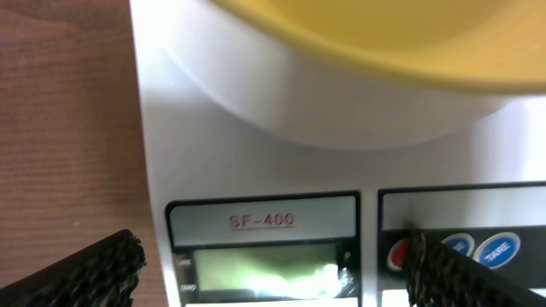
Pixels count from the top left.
Determine which is closer to the fingertips between the bright yellow scoop and the scale located at x=228, y=171. -> The closer one is the scale.
